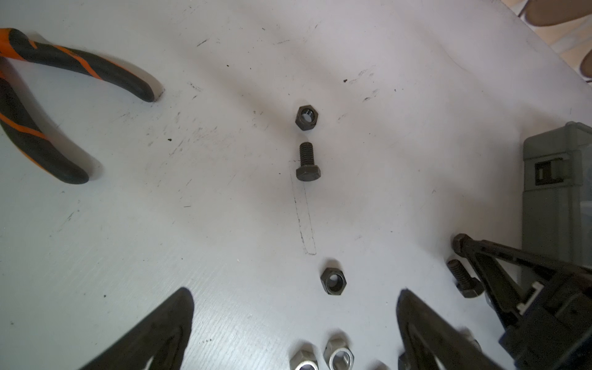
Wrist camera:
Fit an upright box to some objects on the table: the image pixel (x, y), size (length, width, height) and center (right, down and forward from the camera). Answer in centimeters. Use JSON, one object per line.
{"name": "black bolt", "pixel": [308, 171], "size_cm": [3.4, 2.1, 2.2], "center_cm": [1.0, -2.1, 20.1]}

